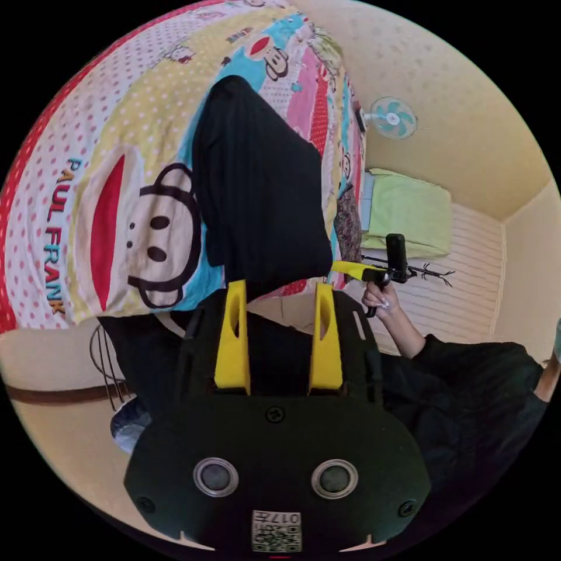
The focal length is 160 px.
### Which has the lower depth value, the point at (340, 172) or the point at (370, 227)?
The point at (340, 172).

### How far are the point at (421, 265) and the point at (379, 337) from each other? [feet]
About 3.7 ft.

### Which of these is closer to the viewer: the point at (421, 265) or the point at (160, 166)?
The point at (160, 166).

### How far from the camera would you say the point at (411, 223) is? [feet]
About 4.5 ft.

